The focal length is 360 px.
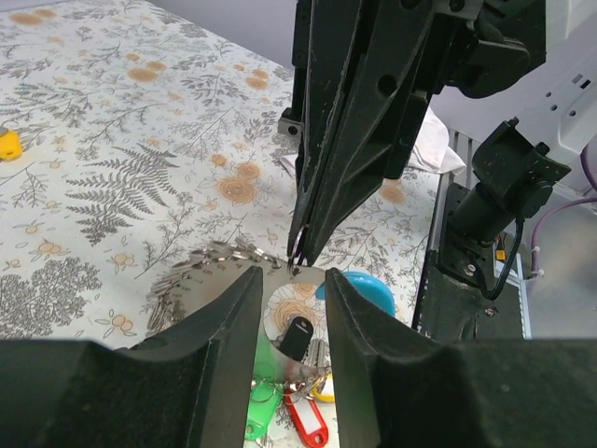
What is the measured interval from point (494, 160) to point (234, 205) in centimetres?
29.8

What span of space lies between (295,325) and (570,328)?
34.3cm

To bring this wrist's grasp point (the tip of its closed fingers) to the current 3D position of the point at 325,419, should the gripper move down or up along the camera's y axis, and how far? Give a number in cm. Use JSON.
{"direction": "down", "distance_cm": 12.8}

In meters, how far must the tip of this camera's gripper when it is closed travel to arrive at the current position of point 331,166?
0.048

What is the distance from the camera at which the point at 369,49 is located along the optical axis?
14.6 centimetres

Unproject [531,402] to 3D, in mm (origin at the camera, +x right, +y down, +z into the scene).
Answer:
(20, 15, 31)

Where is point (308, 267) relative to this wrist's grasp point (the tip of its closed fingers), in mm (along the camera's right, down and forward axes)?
(7, -1, 15)

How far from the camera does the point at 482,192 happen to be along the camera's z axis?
44.4cm

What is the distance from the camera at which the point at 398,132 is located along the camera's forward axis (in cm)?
18.2

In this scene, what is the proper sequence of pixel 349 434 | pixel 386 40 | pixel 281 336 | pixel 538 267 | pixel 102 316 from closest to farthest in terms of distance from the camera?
pixel 349 434 < pixel 386 40 < pixel 102 316 < pixel 281 336 < pixel 538 267

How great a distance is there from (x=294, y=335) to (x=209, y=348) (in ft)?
0.815

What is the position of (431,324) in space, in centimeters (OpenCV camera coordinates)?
(13.4, 9.8, 36.9)

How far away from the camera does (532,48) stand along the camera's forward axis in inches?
9.85

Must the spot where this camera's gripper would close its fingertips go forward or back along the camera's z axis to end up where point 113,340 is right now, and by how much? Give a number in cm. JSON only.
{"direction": "forward", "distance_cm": 12.1}

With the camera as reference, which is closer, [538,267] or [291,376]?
[291,376]

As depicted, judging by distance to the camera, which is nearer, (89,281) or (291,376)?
(291,376)

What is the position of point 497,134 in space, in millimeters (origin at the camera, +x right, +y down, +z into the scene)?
(223, -106, 408)

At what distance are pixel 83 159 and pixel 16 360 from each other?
416 millimetres

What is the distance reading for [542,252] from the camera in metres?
0.516

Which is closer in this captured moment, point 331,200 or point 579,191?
point 331,200

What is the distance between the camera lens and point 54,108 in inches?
16.70

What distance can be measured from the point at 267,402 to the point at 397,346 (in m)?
0.223

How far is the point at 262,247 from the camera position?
37.5 cm

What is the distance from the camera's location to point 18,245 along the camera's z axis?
298mm

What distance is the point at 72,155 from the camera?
1.254 ft

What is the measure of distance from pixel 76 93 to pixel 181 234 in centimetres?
26.4

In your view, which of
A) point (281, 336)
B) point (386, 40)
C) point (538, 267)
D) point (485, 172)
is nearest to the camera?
point (386, 40)
